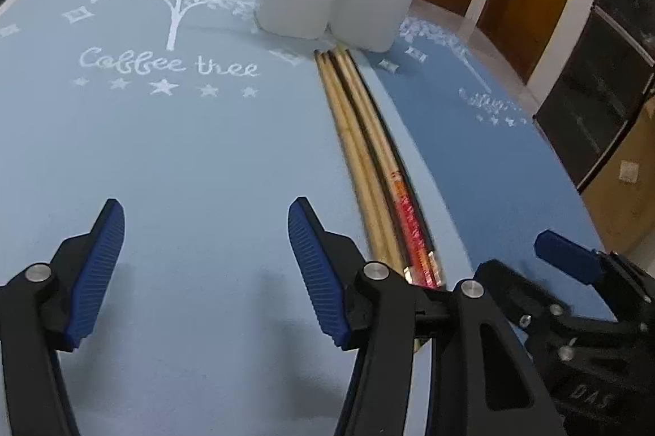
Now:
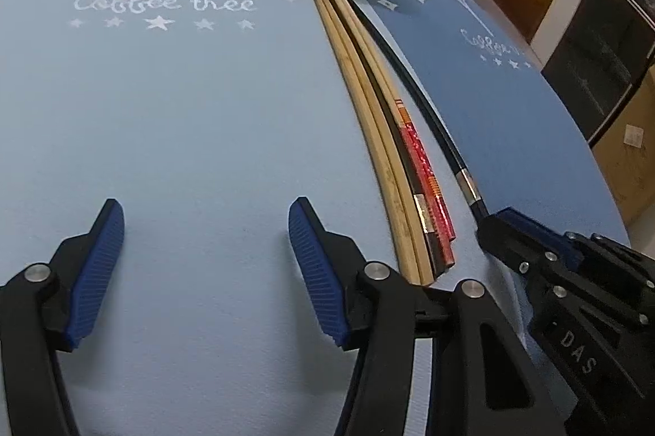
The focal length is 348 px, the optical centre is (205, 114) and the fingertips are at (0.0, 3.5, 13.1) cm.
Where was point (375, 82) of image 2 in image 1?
[374, 153]
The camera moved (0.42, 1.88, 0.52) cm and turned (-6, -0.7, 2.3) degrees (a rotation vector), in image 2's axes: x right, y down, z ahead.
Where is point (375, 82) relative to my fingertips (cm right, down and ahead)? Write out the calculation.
Same point in image 1: (374, 153)
Lens distortion: too large to triangulate
Depth by eye ≈ 19.1 cm
Right of the camera ≈ 10.2 cm
Down from the camera ≈ -1.9 cm
From the fingertips = (right, down, depth) − fingertips = (10.2, -1.9, 19.1) − (0.0, 3.5, 13.1) = (10.2, -5.4, 6.0) cm
Is that point where the fingertips would close? no
